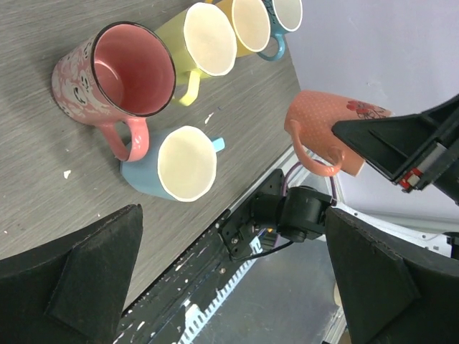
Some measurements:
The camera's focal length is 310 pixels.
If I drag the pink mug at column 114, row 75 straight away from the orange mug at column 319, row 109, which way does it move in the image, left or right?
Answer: left
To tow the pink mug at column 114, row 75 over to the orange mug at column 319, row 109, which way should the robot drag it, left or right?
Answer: right
